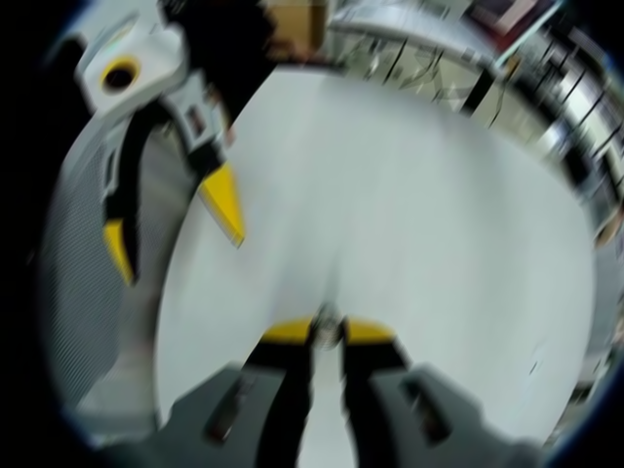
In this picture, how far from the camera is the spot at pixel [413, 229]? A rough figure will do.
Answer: 21cm
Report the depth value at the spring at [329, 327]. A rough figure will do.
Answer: 11cm
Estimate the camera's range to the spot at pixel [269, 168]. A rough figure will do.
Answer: 24cm
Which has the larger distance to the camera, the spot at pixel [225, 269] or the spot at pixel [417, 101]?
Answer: The spot at pixel [417, 101]
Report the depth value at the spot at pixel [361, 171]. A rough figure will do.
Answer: 24cm
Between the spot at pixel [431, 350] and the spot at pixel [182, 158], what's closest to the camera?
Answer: The spot at pixel [431, 350]
